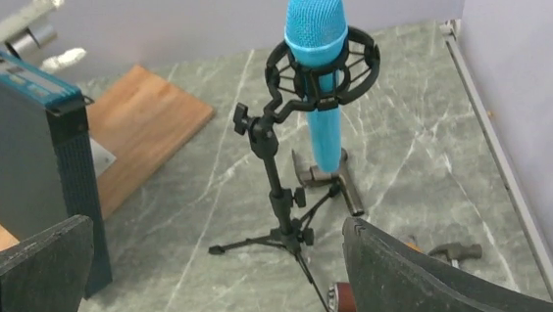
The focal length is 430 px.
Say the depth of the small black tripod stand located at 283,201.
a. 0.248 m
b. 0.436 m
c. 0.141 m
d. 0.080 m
b
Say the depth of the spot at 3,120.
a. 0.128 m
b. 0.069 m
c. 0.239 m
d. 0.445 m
d
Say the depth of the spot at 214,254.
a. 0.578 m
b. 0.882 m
a
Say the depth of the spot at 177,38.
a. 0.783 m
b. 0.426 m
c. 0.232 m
a
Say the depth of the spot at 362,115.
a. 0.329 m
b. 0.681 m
b
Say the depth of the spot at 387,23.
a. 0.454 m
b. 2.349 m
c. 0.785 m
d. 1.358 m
c
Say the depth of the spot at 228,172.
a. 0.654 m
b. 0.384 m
a
